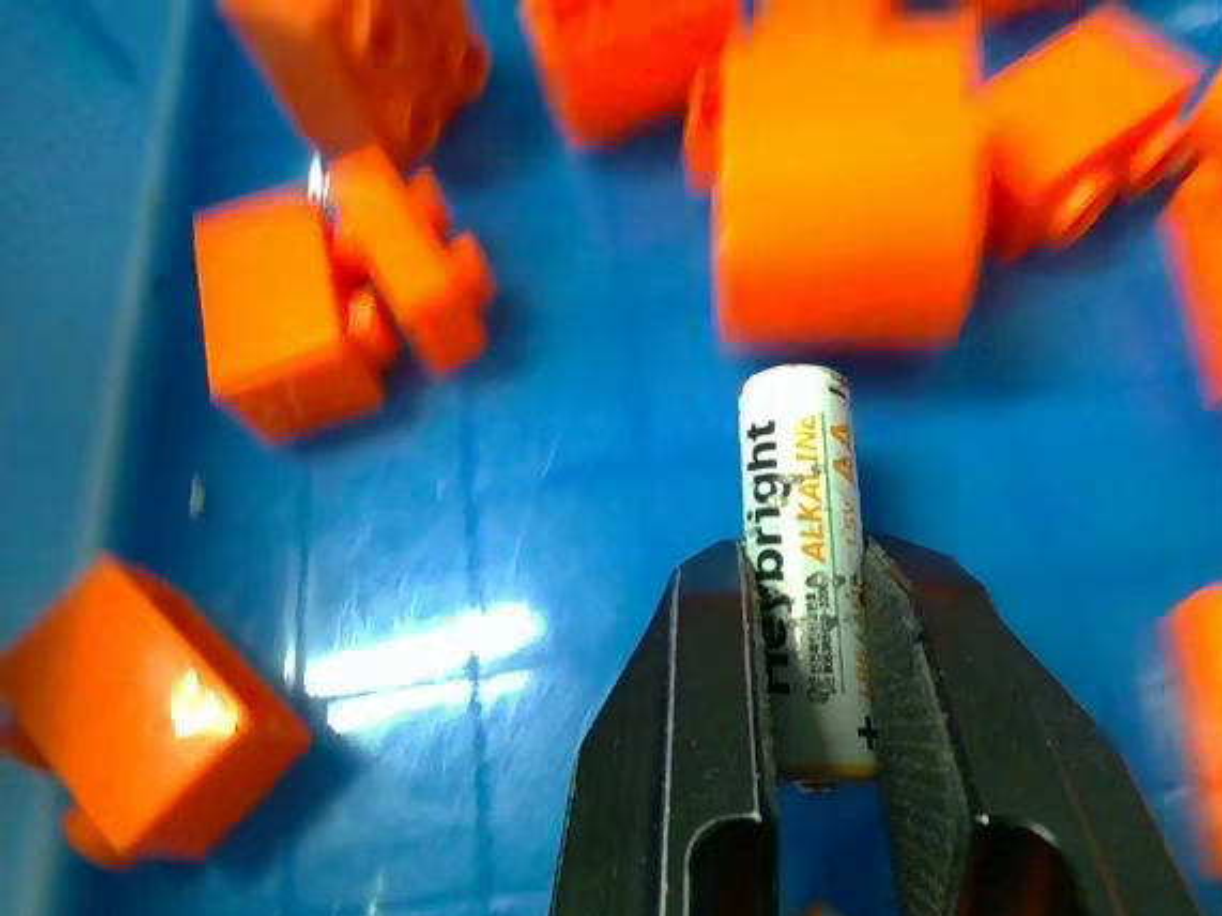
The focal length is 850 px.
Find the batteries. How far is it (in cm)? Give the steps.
Location: (797, 448)
Endpoints: (789, 367), (823, 783)
Apparent size = √((823 − 789)² + (783 − 367)²) = 417 px
Real size ≈ 4.8 cm
Distance = focal length × real size ÷ apparent size = 850 × 4.8 ÷ 417 = 9.8 cm
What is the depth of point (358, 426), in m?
0.12
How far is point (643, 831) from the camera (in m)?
0.06
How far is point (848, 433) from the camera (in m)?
0.10
